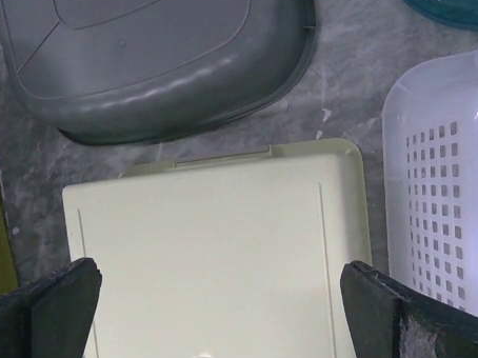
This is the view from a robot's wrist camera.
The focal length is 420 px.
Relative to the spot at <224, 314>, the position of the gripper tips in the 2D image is higher.
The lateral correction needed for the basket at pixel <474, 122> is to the right.
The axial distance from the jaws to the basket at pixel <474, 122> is 7 cm.
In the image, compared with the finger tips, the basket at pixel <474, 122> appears higher.
